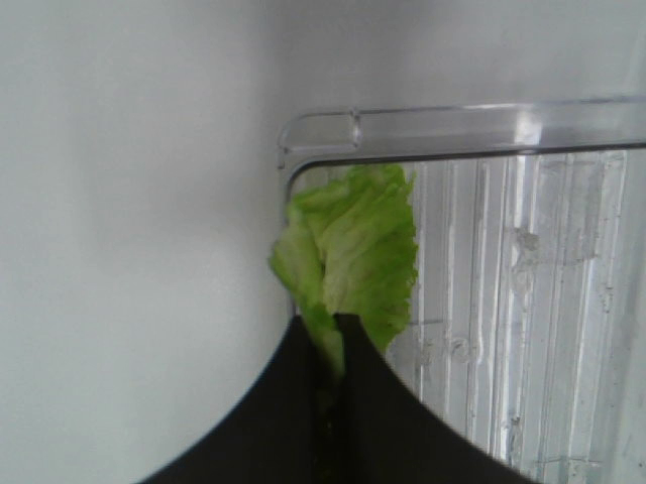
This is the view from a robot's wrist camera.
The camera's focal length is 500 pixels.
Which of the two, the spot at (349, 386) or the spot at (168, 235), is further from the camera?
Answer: the spot at (168, 235)
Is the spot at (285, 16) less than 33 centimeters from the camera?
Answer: yes
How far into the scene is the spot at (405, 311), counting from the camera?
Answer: 19 centimeters
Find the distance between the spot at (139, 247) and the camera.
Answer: 18 centimeters
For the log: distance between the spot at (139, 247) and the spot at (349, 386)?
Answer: 11 centimeters
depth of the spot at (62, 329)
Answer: 18 centimeters
